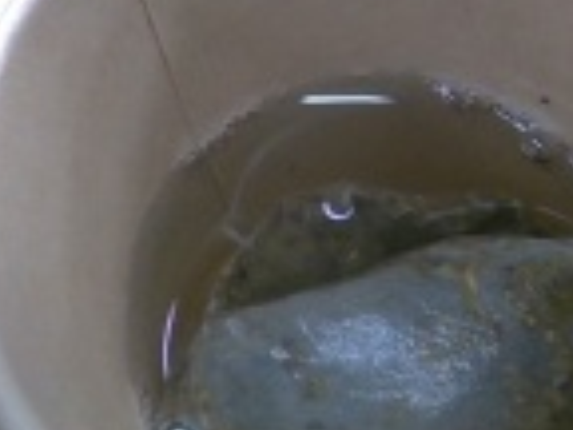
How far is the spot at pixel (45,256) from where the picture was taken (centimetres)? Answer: Its depth is about 8.2cm.
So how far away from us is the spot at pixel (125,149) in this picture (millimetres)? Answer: Roughly 97mm from the viewpoint.
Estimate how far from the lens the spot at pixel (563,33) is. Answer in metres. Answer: 0.100m, roughly.
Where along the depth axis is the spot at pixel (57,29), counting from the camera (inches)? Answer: It's roughly 3.2in from the lens.
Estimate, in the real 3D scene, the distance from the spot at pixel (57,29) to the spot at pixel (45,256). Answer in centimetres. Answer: I'd say 2.1cm.
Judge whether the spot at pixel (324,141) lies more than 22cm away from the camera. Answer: no
